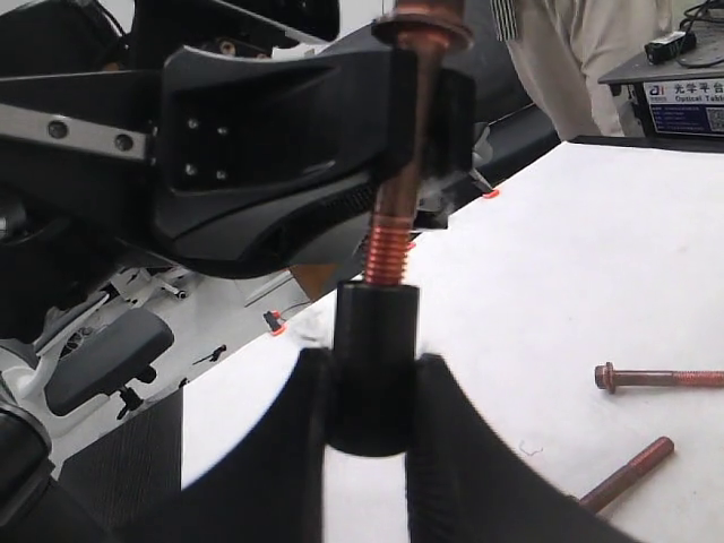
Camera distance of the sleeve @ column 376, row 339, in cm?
10.8 cm
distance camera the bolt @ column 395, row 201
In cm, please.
11.2 cm
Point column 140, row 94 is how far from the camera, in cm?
15.1 cm
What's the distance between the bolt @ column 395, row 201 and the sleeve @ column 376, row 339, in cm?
2.8 cm
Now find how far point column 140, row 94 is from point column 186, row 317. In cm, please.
316.9 cm
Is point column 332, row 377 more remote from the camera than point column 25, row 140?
No
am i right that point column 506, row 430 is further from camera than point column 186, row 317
No
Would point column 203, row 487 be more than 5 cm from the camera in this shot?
Yes
